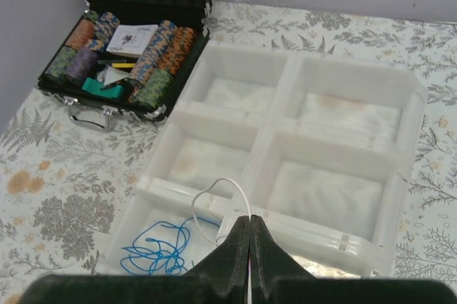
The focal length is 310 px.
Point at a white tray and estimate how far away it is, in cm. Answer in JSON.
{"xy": [313, 132], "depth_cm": 37.6}
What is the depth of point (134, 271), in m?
0.428
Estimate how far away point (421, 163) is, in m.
0.414
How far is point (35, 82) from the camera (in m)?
0.699
